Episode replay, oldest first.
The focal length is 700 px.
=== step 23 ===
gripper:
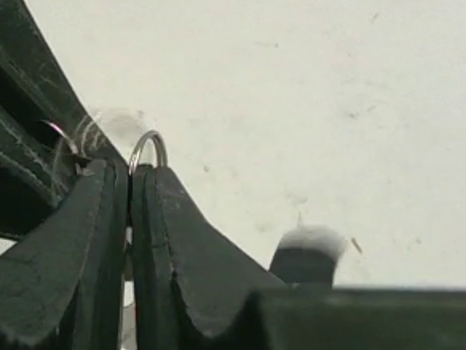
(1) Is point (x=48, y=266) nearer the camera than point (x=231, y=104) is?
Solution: Yep.
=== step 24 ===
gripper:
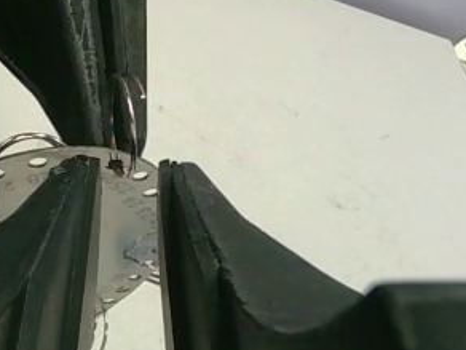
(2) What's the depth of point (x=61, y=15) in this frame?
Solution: Roughly 14.7 cm.
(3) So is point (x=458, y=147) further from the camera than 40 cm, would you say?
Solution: Yep.
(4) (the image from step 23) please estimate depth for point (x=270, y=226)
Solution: Roughly 53.1 cm.
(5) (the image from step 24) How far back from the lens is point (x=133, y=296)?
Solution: Roughly 46.5 cm.
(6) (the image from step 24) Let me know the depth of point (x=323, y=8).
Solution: Roughly 80.3 cm.
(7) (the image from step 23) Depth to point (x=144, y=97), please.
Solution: Roughly 57.4 cm.
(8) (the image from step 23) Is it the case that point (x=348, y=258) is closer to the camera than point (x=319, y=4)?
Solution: Yep.
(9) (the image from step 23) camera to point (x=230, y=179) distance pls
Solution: Roughly 54.7 cm.
